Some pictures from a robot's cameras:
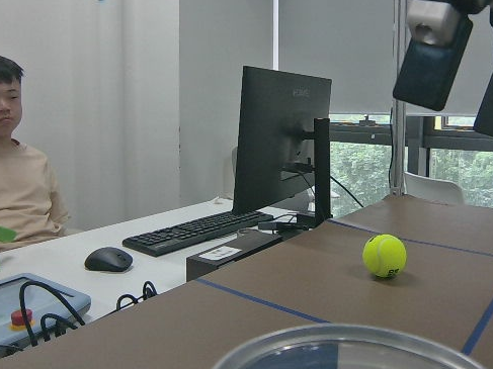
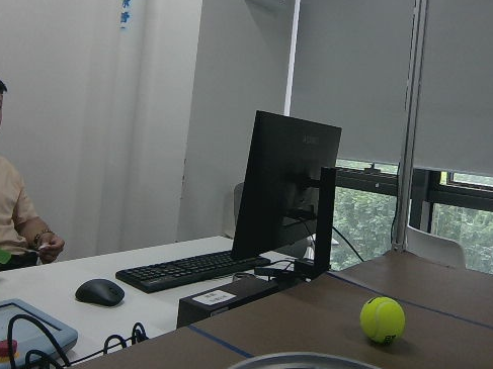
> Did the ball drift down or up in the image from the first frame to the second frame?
Down.
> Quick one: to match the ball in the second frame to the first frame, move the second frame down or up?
Up.
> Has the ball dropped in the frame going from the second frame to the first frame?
No.
